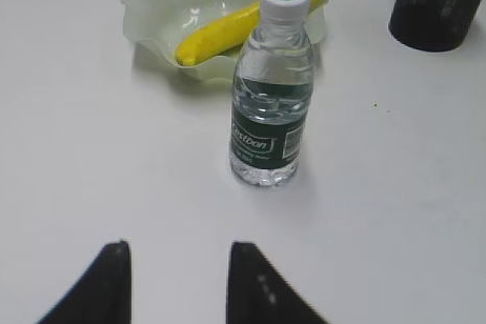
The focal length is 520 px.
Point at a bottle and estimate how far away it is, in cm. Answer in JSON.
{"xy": [275, 67], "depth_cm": 35.0}
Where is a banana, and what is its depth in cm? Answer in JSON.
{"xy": [230, 31], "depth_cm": 53.9}
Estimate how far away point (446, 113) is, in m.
0.485
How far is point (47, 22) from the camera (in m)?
0.625
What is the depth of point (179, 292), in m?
0.376
